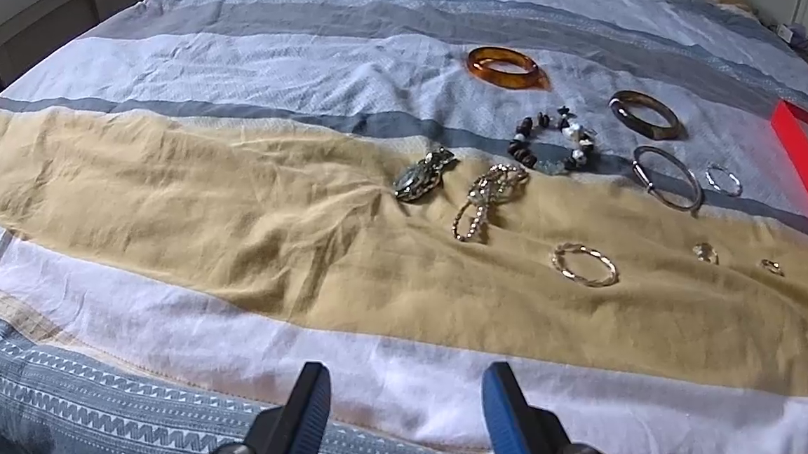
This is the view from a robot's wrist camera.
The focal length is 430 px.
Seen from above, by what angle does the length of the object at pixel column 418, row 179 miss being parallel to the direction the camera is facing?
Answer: 40 deg
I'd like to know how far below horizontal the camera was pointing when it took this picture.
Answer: 46 deg
